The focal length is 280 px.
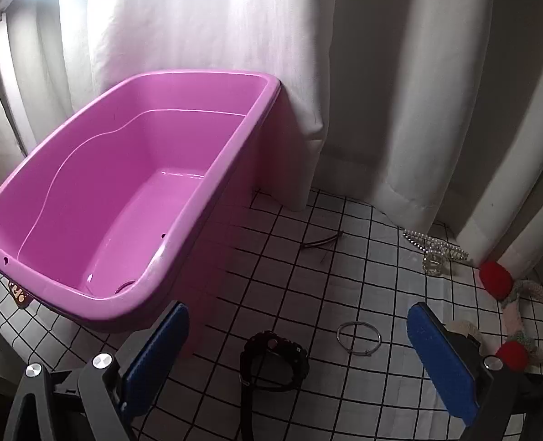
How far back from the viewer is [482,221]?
1.066 feet

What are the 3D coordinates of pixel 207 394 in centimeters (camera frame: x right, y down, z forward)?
(-7.3, 18.4, 25.2)

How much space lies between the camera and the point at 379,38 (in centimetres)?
27.1

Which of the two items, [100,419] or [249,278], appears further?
[249,278]

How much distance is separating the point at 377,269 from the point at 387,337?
3.97 inches

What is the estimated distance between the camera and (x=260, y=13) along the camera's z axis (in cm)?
28.2

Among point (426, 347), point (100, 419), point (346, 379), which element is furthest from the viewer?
point (346, 379)

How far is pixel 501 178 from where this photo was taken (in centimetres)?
27.4

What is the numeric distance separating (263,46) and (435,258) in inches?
14.91

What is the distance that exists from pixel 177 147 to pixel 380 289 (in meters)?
0.391

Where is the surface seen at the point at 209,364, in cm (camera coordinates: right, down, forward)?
(-7.3, 15.8, 27.7)

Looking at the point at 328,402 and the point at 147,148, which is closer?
the point at 328,402

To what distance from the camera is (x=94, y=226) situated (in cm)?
35.0

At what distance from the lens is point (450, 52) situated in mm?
203

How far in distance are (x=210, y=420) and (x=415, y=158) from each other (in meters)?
0.390

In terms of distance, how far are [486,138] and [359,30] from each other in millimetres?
223

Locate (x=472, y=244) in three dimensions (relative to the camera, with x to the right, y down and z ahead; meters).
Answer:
(0.314, 0.036, 0.355)

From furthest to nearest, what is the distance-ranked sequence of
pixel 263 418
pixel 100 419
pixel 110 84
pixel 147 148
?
pixel 147 148 → pixel 110 84 → pixel 263 418 → pixel 100 419

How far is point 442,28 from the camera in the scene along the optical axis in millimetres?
195

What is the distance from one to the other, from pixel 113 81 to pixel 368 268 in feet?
1.557

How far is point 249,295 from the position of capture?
1.111ft

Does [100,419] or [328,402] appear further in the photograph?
[328,402]

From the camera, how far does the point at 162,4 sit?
299mm
